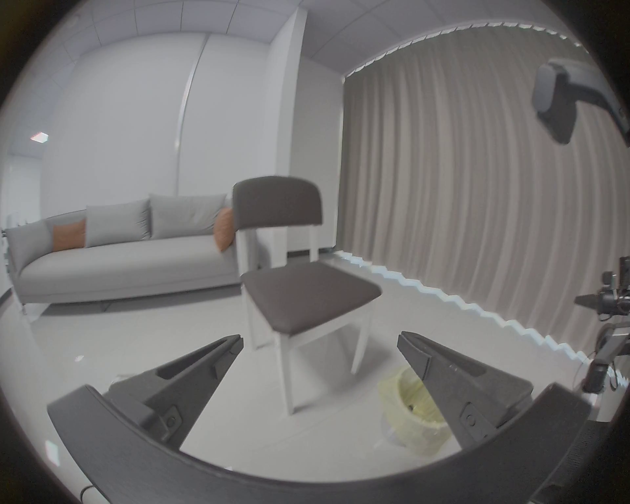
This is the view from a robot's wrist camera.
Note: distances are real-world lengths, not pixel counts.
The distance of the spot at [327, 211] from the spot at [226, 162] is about 144 cm.
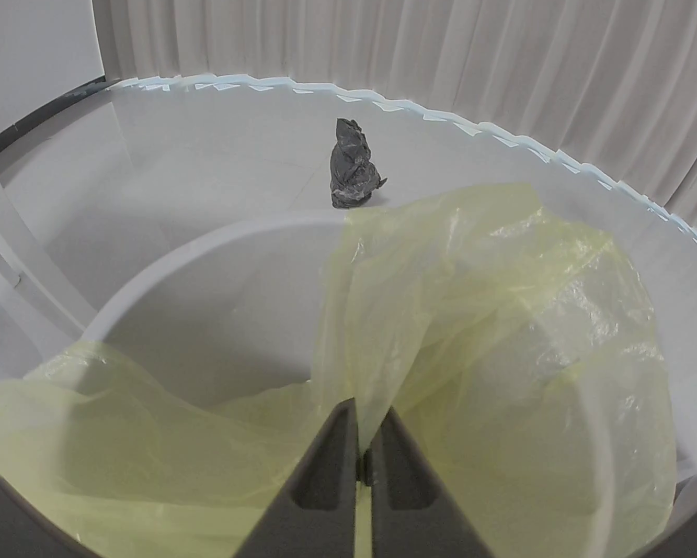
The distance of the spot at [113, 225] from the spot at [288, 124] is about 60 cm.
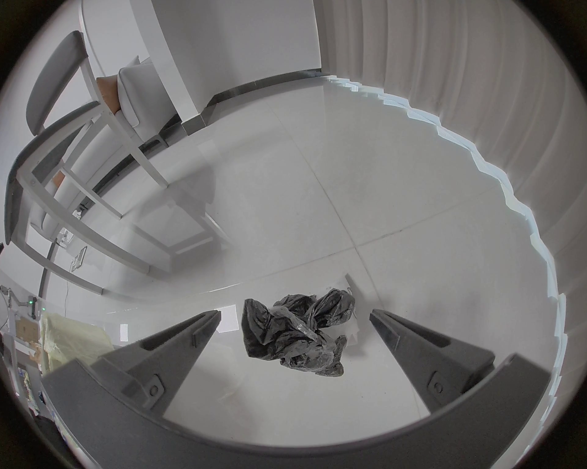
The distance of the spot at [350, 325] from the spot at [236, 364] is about 20 cm.
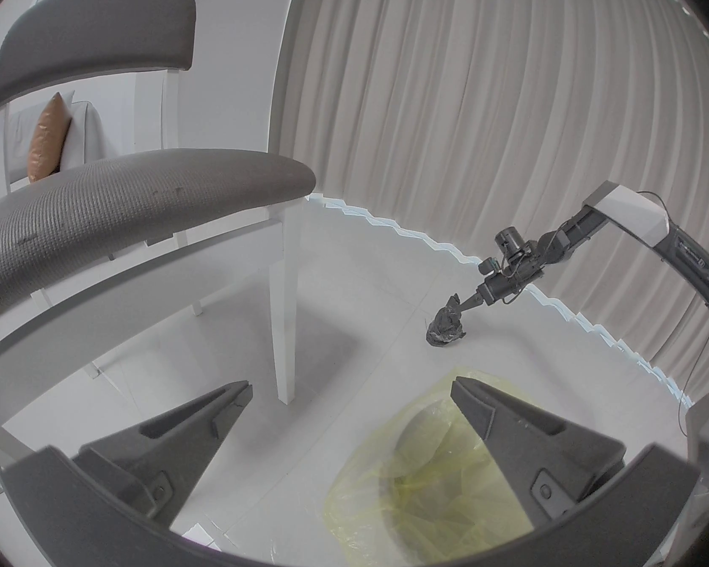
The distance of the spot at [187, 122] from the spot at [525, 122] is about 212 cm.
